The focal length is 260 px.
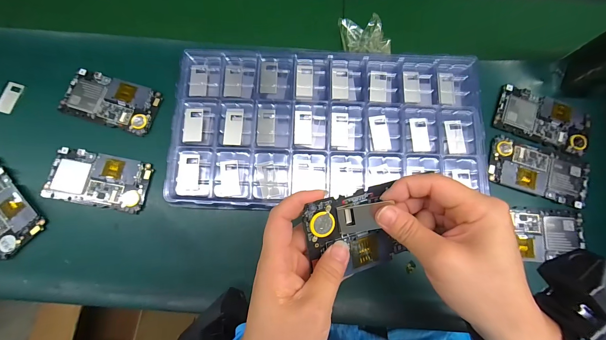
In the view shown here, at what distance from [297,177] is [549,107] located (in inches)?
14.03

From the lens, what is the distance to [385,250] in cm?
22.1

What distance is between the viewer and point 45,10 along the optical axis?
44.2cm

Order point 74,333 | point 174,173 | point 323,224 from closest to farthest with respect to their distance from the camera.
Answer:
point 323,224
point 174,173
point 74,333

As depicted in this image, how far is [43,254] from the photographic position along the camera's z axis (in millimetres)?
325

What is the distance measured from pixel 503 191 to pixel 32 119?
633 mm

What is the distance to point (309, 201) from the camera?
199 mm

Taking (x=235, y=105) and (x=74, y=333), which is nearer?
(x=235, y=105)

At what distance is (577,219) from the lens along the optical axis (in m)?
0.337

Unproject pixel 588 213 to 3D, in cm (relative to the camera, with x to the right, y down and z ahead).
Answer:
(42.3, 6.4, 39.0)

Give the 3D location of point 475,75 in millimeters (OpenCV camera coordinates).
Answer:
(225, -124, 342)

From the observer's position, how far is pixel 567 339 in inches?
6.48

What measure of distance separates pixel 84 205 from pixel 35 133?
0.125 m

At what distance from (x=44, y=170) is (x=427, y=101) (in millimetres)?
508

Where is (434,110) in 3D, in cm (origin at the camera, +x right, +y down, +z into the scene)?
(16.8, -7.6, 33.8)

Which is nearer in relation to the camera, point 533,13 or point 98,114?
point 98,114

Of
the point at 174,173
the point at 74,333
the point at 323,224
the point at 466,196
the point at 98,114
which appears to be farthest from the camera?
the point at 74,333

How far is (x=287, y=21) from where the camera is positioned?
0.694 meters

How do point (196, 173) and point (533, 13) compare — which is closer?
point (196, 173)

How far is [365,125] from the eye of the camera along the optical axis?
13.08 inches

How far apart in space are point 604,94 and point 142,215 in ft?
2.125

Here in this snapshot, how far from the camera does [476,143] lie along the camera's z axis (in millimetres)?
334

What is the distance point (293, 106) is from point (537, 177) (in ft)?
1.079
